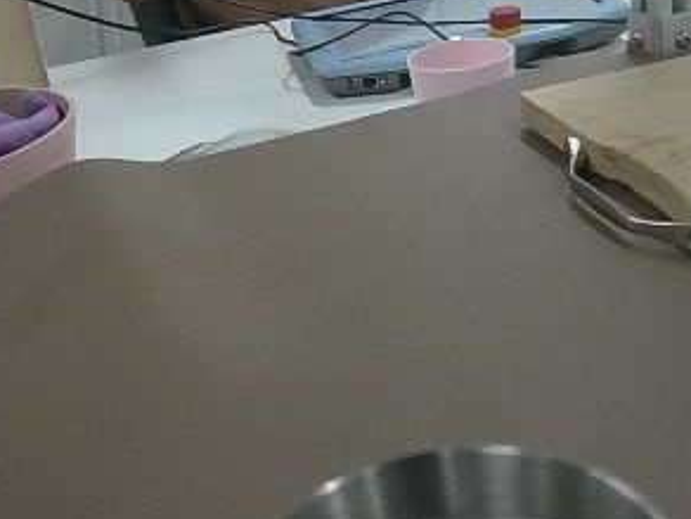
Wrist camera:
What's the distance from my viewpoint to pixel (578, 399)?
33.5 cm.

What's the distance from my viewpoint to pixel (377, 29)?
104.9 cm.

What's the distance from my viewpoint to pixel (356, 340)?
38.8 cm.

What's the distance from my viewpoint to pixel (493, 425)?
33.1 cm.

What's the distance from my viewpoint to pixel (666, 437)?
31.3 cm.

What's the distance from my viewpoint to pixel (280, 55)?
112.5 cm.

